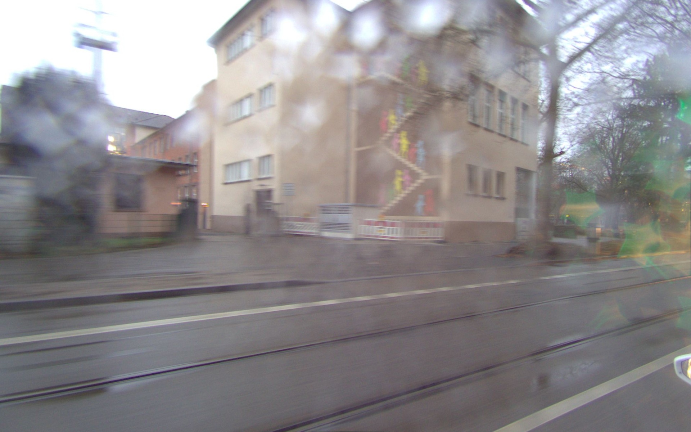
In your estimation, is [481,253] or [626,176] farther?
[626,176]

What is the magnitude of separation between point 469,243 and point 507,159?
850 centimetres

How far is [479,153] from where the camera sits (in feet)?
66.3

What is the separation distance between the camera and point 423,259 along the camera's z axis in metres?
17.4

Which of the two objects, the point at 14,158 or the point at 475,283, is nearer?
the point at 475,283

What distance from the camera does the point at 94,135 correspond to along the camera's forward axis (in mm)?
10855

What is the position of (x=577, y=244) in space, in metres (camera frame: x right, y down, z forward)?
(9.18, 1.00, 14.21)

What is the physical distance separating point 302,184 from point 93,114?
34.4 feet

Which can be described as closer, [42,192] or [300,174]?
[42,192]

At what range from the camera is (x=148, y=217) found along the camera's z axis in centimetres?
1575

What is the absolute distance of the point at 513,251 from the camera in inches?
505

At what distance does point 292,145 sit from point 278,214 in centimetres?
394

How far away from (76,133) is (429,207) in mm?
14322

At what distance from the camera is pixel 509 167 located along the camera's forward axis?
22996 mm

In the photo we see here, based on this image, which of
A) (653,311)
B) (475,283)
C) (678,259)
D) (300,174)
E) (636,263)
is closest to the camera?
(653,311)

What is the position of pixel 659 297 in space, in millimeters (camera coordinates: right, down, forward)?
(5954, 1442, 6774)

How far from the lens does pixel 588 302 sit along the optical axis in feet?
20.4

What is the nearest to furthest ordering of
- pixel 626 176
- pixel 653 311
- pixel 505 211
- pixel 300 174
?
pixel 653 311 < pixel 300 174 < pixel 505 211 < pixel 626 176

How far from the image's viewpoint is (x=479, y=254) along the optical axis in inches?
519

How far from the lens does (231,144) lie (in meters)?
24.5

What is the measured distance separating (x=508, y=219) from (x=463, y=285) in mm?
17399

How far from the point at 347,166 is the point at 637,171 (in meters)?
38.5

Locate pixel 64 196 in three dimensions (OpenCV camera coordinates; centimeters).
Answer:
(-843, -64, 1053)
